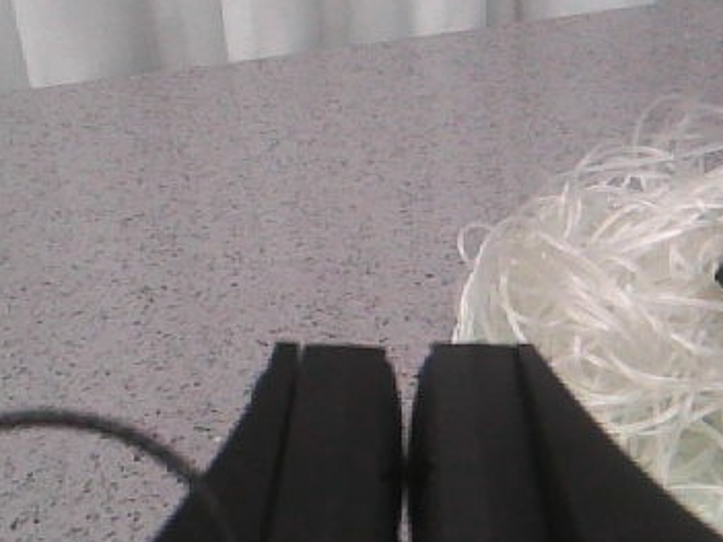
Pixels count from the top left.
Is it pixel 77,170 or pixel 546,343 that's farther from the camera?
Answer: That would be pixel 77,170.
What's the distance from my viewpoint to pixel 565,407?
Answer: Somewhere near 10.5 cm.
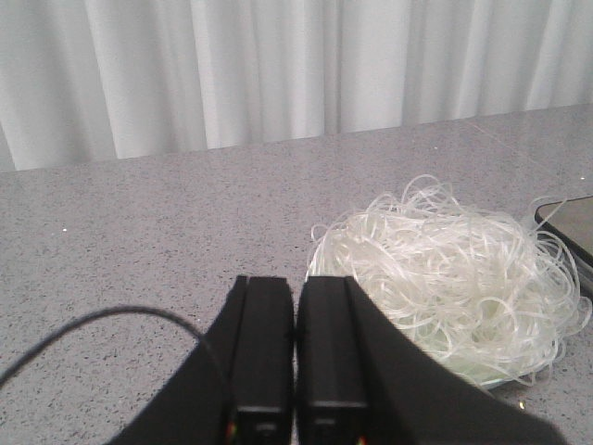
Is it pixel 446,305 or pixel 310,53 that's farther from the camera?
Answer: That would be pixel 310,53.
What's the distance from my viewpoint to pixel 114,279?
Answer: Somewhere near 40.7 cm.
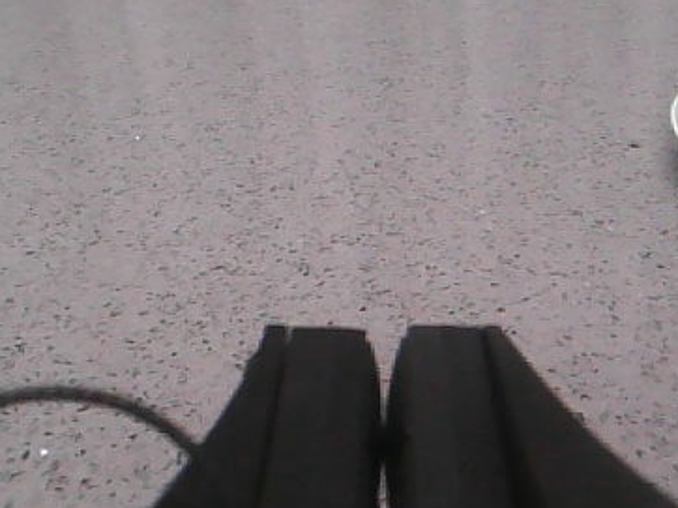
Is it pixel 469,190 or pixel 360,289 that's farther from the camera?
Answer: That would be pixel 469,190.
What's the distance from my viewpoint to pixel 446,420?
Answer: Somewhere near 10.1 cm.
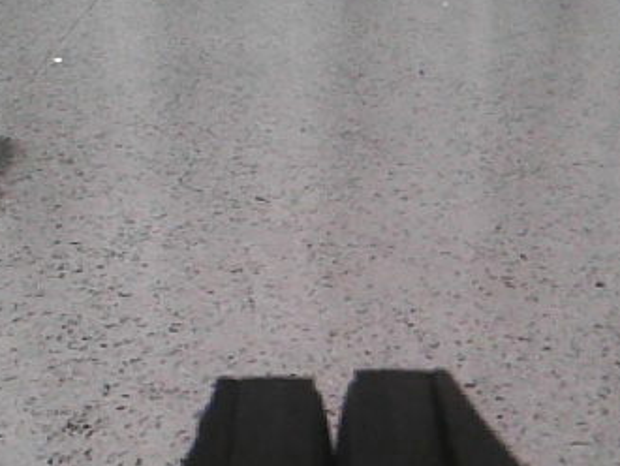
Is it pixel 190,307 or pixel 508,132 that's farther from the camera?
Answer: That would be pixel 508,132.
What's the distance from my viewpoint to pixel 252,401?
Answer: Somewhere near 10.6 cm.
